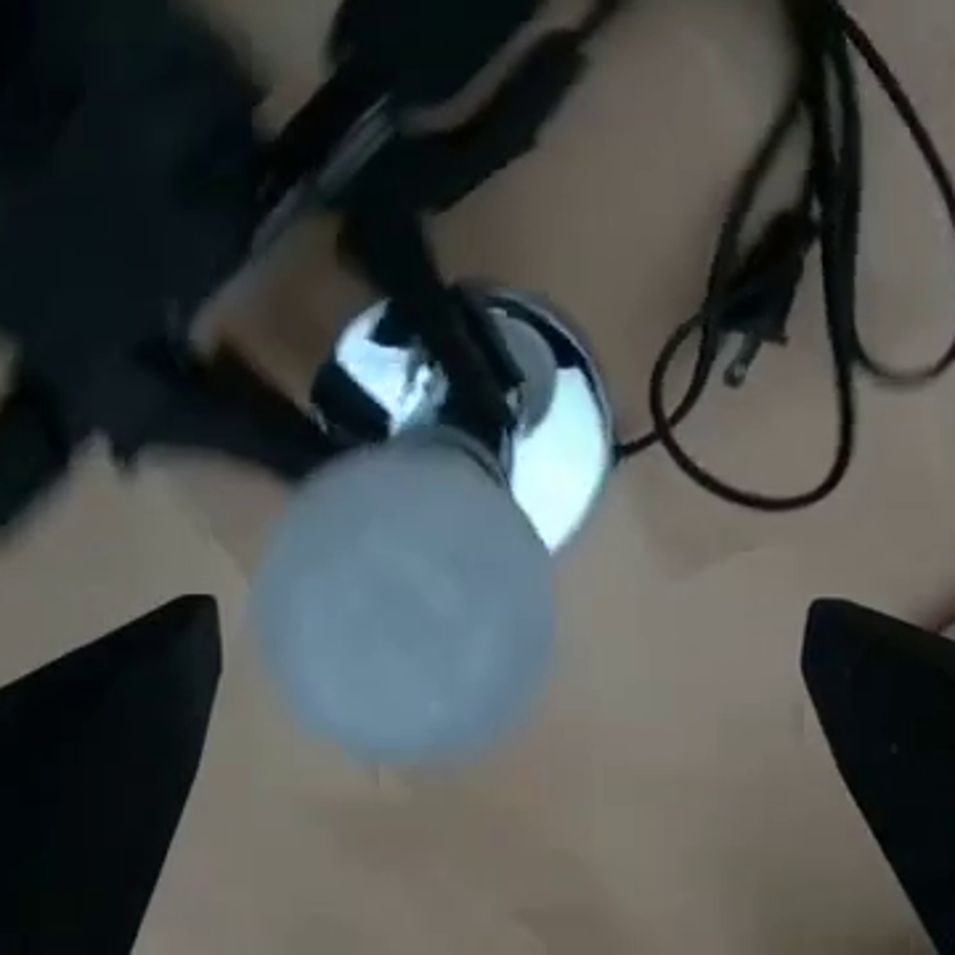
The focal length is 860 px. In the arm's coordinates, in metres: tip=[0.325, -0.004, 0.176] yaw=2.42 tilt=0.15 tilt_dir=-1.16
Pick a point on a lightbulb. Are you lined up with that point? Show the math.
Lightbulb: pixel (401, 598)
Where the gripper would land: (534, 378)
Error right in the image ≈ -0.021 m
Error up in the image ≈ -0.016 m
Image right, in the arm's axes = (cos(yaw), sin(yaw)) = (cos(2.42), sin(2.42)) = (-0.751, 0.661)
Image up, in the arm's axes = (-sin(yaw), cos(yaw)) = (-0.661, -0.751)
Move = error right · image right + error up · image up = -0.021 · (-0.751, 0.661) + (-0.016) · (-0.661, -0.751) = (0.026, -0.002) m
Target = tip + move = (0.325, -0.004) + (0.026, -0.002) = (0.351, -0.006) m
Length of the move = √(0.026² + (-0.002)²) = 0.026 m
Lined up (within 0.02 m)? 0.026 ≥ 0.02, so no
